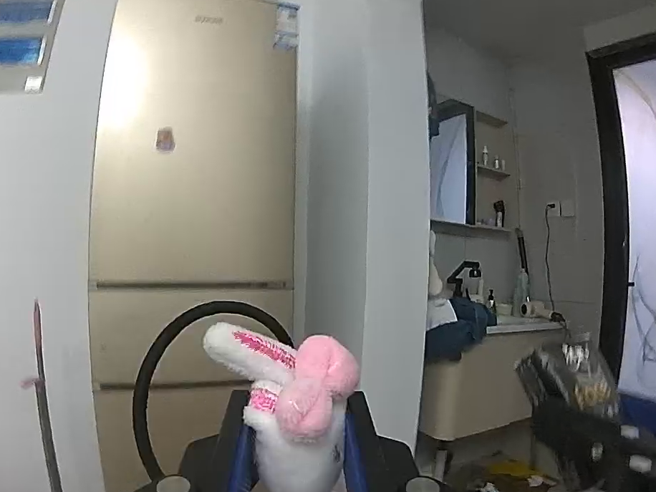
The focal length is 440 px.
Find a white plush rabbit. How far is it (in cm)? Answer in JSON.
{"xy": [295, 412], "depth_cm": 10.4}
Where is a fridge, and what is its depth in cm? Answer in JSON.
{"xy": [191, 202], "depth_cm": 104.2}
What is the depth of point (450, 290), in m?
1.94
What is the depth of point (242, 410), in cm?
11.0
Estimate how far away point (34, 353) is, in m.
1.35
